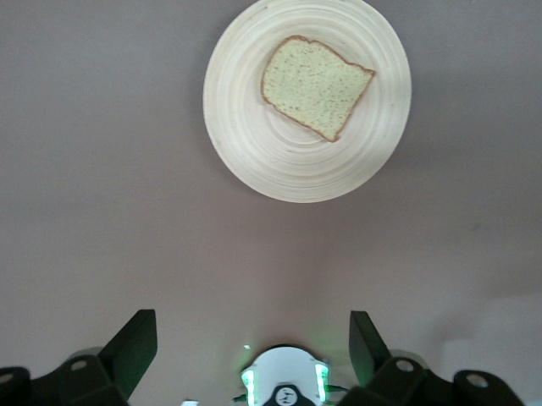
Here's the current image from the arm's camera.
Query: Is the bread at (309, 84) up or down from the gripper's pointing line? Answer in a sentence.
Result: In the gripper frame, pointing straight at the bread at (309, 84) requires the gripper to move up.
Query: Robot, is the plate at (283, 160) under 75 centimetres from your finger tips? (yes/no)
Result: Yes.
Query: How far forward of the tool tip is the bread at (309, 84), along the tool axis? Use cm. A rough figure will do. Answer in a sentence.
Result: Along where the gripper points, the separation between its tips and the bread at (309, 84) is 33 centimetres.
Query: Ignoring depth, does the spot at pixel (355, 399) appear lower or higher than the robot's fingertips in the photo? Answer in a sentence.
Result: The spot at pixel (355, 399) is lower in the photo.
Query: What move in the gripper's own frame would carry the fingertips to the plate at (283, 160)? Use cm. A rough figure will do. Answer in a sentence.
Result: The hand-frame displacement from the fingertips to the plate at (283, 160) is 3 centimetres right, 10 centimetres up and 38 centimetres forward.
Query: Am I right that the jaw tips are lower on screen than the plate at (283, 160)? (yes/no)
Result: Yes.
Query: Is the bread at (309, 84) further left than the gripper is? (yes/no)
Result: No.
